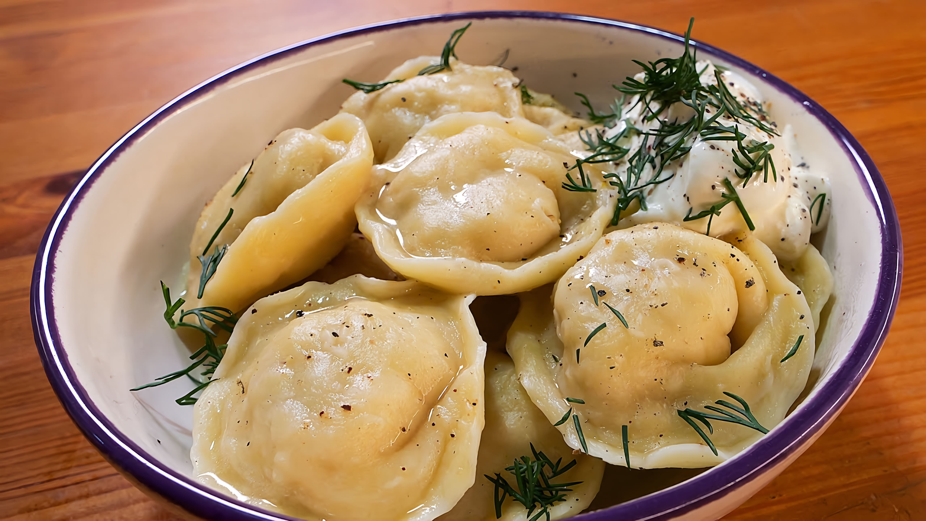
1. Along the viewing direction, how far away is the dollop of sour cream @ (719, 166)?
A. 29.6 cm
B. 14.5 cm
B
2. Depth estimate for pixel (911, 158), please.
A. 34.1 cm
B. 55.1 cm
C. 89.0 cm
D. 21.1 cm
D
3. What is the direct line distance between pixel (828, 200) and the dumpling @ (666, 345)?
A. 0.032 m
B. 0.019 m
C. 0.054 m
C
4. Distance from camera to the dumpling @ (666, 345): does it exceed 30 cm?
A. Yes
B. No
B
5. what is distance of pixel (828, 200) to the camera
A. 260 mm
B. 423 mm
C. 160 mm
C
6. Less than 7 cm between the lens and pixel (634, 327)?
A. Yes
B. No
B
